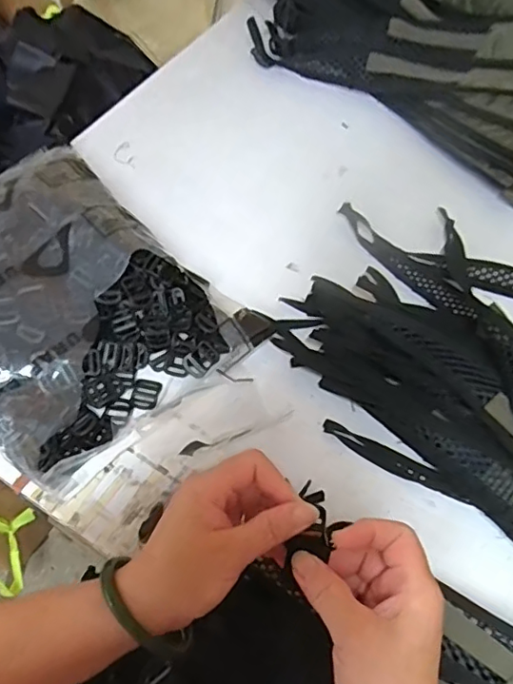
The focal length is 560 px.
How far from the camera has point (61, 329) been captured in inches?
22.07

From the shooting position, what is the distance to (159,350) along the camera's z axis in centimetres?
58.1

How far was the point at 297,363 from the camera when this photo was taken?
58.1cm

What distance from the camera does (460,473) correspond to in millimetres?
510

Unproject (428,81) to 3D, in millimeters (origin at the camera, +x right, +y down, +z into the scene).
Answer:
(219, -323, 768)

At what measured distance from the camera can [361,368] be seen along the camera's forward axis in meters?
0.561

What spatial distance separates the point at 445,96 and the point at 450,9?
14.6 centimetres

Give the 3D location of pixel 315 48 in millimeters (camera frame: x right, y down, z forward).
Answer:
(79, -381, 815)

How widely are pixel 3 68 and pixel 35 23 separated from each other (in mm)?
107

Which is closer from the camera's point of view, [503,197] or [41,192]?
[41,192]

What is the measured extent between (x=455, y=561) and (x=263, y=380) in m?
0.254

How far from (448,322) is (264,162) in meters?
0.325

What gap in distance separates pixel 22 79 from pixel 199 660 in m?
0.977

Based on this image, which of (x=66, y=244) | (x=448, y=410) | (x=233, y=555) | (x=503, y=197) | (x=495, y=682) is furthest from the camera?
(x=503, y=197)

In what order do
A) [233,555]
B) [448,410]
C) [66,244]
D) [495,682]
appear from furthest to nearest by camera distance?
[66,244] → [448,410] → [495,682] → [233,555]

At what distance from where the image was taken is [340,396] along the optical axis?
565 mm

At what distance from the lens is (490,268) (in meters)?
0.643

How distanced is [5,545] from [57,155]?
0.673 meters

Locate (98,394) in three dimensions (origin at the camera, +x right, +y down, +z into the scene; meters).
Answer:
(-0.155, 0.054, 0.548)

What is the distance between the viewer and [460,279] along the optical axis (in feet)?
2.073

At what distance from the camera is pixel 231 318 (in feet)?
1.864

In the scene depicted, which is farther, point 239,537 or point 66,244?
point 66,244

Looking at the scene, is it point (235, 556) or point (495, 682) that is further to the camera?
point (495, 682)
